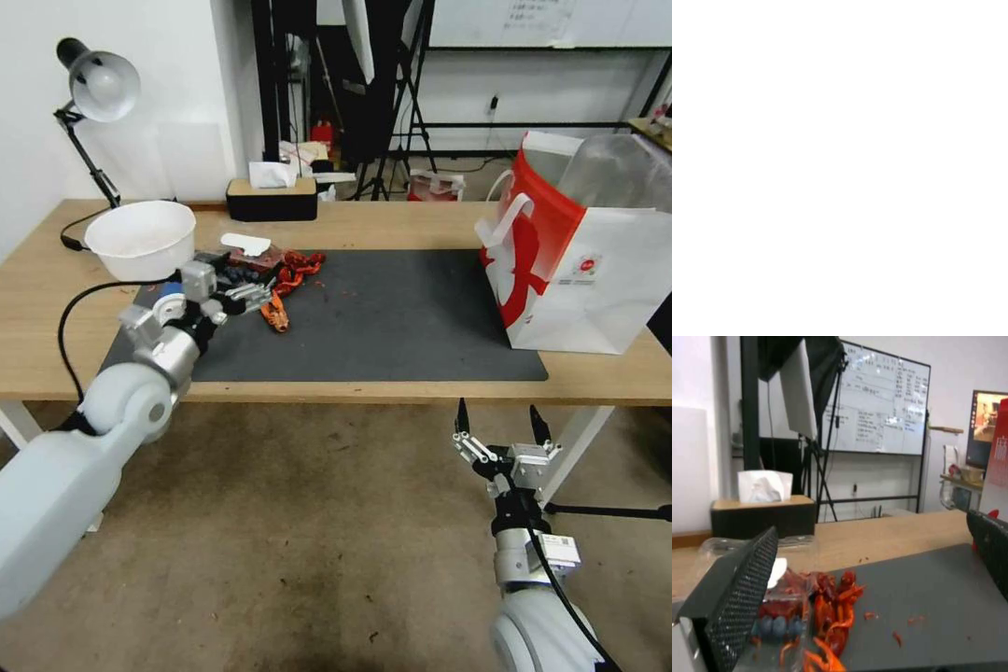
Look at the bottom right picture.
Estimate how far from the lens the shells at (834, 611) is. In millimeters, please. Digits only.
330
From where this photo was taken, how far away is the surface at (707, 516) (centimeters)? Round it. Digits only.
55
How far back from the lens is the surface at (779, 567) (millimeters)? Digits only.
381
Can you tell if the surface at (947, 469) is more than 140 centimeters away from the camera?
yep
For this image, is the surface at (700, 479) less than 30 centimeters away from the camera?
nope
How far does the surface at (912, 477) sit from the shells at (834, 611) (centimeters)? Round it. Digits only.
318
